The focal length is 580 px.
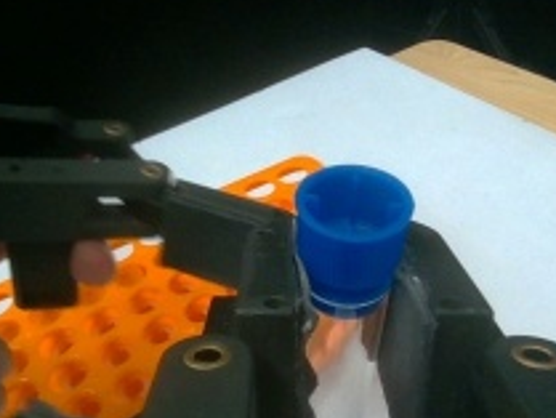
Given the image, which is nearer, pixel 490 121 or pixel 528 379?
pixel 528 379

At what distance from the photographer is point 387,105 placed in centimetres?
49.8

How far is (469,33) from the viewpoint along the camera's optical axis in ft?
4.943

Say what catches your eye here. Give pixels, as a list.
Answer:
- blue cap [352, 238]

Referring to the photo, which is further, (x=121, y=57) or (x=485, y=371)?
(x=121, y=57)

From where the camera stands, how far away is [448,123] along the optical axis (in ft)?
1.519

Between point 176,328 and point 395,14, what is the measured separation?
142.4cm

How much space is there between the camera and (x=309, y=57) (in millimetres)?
1389

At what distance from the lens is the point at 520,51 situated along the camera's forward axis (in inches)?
59.10

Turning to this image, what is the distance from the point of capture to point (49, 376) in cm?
25.7

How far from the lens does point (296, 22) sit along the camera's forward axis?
1.321m

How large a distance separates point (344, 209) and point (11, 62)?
0.951m

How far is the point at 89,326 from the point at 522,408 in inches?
10.08

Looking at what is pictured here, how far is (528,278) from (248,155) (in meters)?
0.231

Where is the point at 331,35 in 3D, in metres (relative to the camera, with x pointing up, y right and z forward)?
(0.417, 0.129, 1.419)

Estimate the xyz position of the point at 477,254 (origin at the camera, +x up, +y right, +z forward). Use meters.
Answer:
(-0.027, 0.120, 0.345)

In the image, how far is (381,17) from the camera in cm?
152.7
